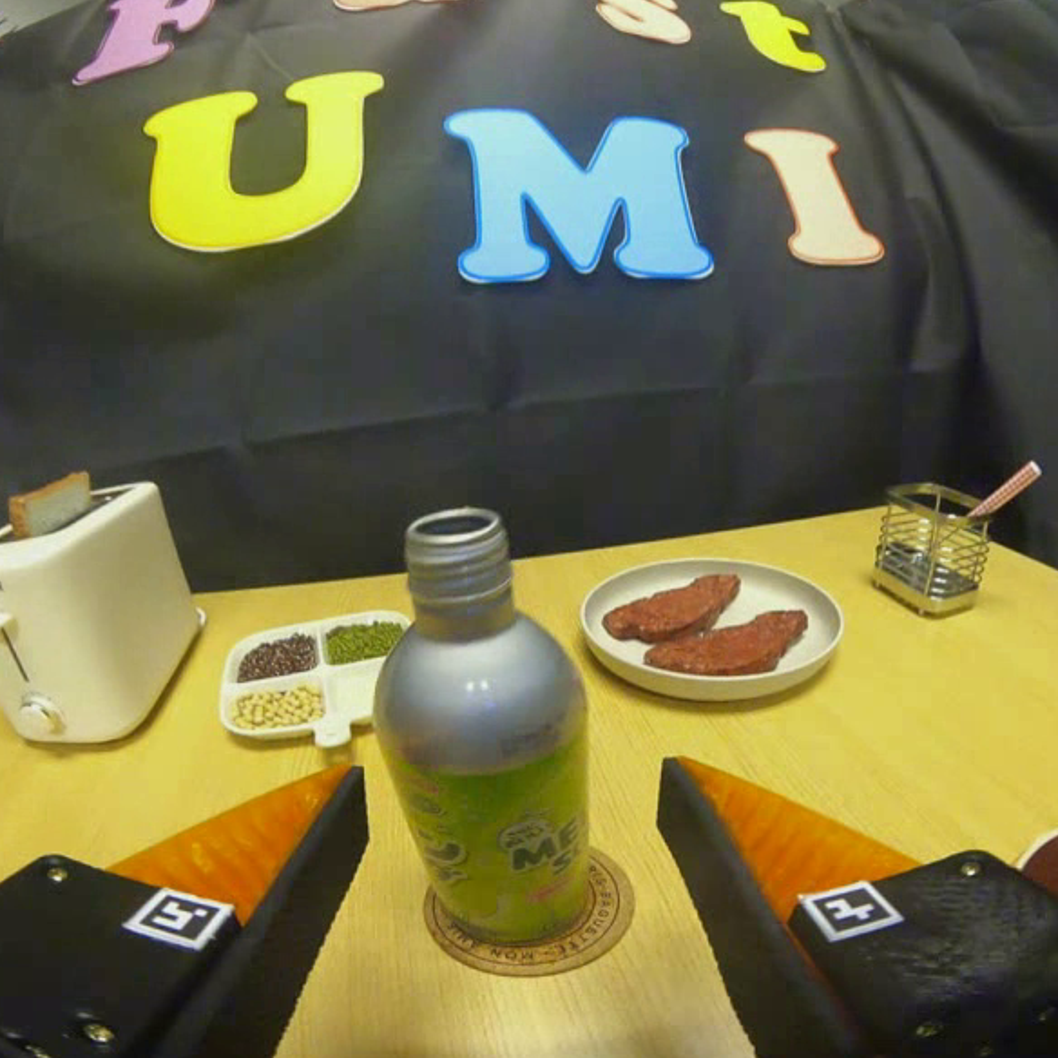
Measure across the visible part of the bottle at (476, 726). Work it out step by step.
True size ≈ 5.0 cm
Edge pixels: (376, 728), (586, 724)
Apparent size = √((586 − 376)² + (728 − 724)²) = 210 px
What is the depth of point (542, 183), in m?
0.590
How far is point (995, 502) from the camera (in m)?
0.375
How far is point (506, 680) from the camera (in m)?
0.129
